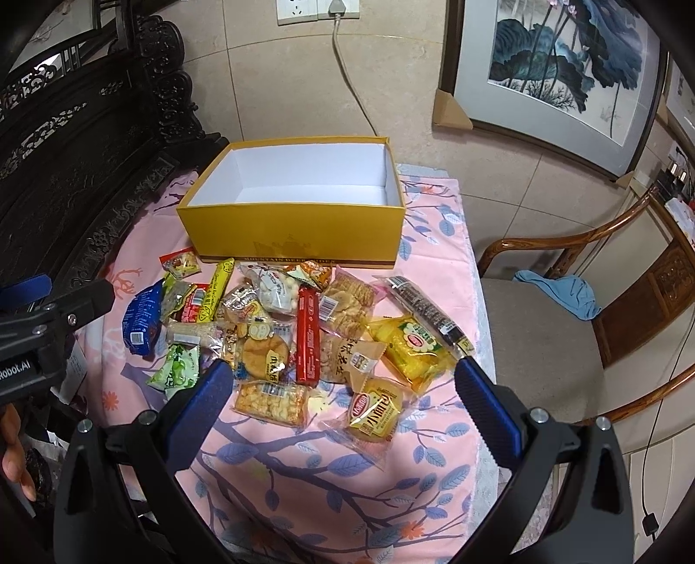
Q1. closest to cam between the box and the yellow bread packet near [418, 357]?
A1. yellow bread packet

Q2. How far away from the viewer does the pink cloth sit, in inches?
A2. 9.0

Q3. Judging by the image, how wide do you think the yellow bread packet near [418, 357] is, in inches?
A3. 2.2

